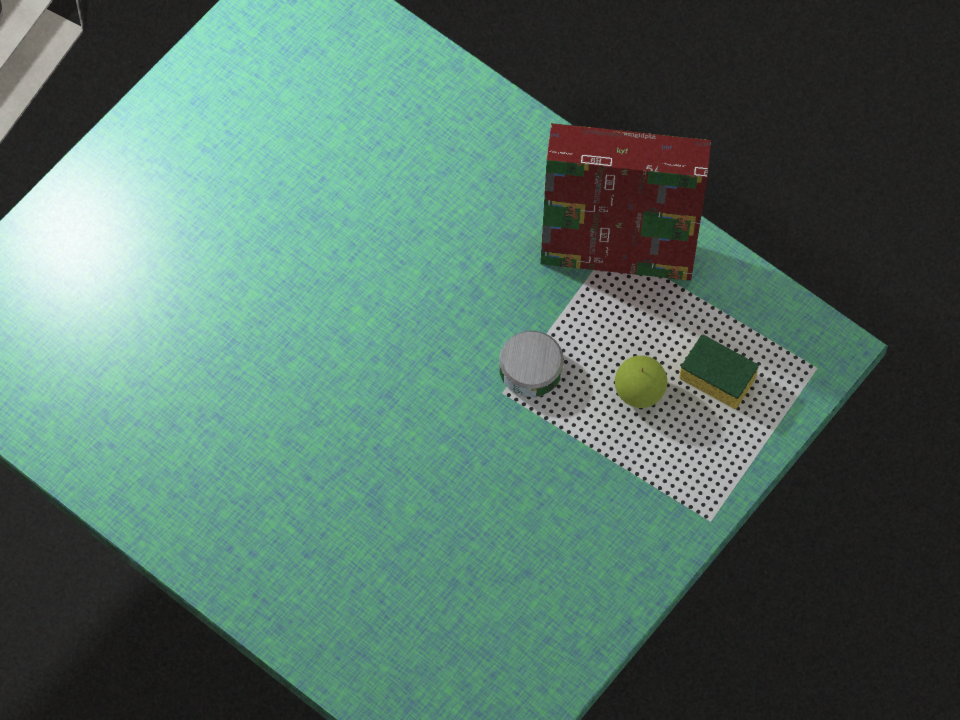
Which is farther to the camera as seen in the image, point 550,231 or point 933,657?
point 933,657

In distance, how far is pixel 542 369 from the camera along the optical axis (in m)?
4.04

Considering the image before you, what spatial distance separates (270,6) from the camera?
431.7cm

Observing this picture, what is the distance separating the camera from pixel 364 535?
3.97m

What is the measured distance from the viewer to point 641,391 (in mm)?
4005

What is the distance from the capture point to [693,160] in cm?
388.7

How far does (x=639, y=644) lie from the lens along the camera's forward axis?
3.92 meters

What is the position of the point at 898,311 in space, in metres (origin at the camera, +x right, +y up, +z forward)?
(0.688, 0.080, 5.047)

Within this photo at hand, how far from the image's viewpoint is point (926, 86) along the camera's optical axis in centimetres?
523.2

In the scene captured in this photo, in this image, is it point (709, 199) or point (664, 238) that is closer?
point (664, 238)

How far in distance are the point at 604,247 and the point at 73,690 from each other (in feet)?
4.05

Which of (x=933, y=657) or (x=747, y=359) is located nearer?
(x=747, y=359)

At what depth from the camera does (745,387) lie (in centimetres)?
402.9

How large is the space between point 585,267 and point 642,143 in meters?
0.29

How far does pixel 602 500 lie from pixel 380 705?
1.315 ft

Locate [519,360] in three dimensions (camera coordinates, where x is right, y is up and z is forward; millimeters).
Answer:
(52, -1, 4045)

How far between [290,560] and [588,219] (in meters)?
0.59
